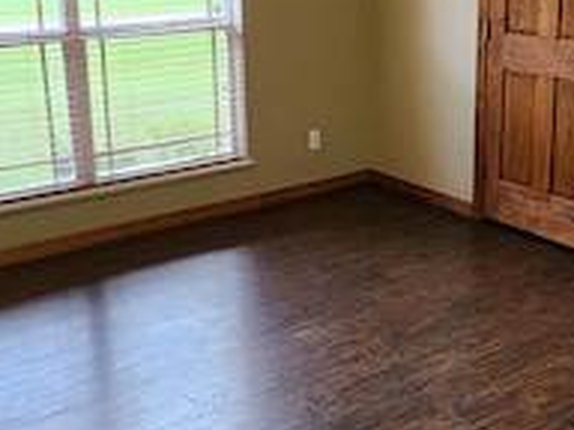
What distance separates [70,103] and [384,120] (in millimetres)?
1851

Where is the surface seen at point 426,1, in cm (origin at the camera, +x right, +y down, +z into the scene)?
(74, -114, 424)

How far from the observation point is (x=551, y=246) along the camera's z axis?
3.84 meters

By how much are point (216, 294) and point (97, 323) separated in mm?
500

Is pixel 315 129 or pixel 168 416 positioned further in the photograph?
pixel 315 129

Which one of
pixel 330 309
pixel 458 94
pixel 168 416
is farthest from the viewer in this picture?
pixel 458 94

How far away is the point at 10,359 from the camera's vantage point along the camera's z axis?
116 inches

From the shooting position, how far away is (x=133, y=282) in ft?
11.7

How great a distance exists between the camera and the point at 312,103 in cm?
453

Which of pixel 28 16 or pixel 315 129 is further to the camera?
pixel 315 129

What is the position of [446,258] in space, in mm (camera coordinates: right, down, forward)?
(732, 188, 3746)

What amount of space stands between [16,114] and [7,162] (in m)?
0.22

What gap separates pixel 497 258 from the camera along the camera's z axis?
373cm

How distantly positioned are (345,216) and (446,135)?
2.28 ft

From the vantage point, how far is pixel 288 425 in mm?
2501

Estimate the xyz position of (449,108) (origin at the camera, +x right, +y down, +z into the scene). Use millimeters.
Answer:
(867, -569, 4270)

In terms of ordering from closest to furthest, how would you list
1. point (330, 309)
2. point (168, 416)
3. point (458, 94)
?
point (168, 416) < point (330, 309) < point (458, 94)

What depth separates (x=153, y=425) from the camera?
252 centimetres

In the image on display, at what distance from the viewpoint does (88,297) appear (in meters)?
3.43

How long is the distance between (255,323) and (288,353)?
10.6 inches

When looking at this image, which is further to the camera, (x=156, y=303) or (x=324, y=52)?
(x=324, y=52)

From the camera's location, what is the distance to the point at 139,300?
3.39 metres

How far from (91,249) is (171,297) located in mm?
740
